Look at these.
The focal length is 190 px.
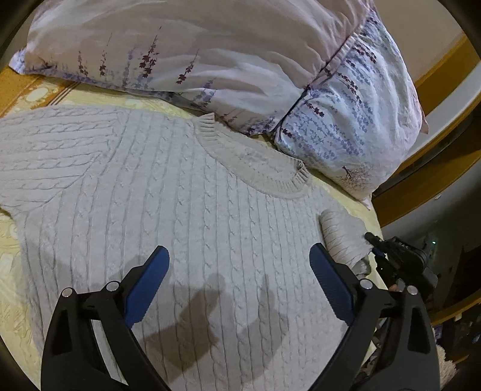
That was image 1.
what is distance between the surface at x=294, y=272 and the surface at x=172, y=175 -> 174 mm
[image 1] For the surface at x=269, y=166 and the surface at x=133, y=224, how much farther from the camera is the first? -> 147 mm
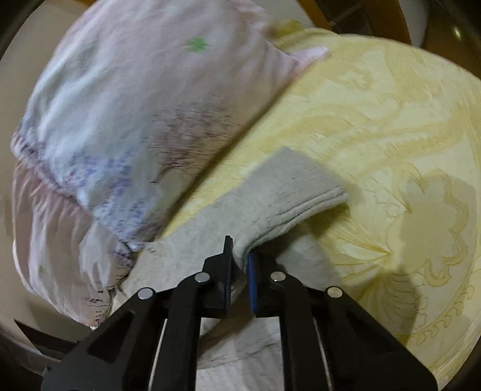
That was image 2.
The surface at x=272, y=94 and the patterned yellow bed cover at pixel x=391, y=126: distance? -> 151 mm
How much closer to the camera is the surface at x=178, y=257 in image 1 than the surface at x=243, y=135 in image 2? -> 105 mm
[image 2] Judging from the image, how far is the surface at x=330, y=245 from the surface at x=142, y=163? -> 211 mm
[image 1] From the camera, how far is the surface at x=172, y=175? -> 173 mm
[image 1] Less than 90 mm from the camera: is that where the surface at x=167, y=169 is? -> No
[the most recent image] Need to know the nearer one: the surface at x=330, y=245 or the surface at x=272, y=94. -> The surface at x=330, y=245
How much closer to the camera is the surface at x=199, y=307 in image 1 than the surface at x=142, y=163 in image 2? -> 68 mm
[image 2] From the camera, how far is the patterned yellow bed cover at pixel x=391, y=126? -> 120 mm
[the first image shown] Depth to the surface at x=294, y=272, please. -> 201 mm
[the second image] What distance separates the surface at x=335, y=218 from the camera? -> 129 mm
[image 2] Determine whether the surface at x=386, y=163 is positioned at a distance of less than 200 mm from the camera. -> Yes
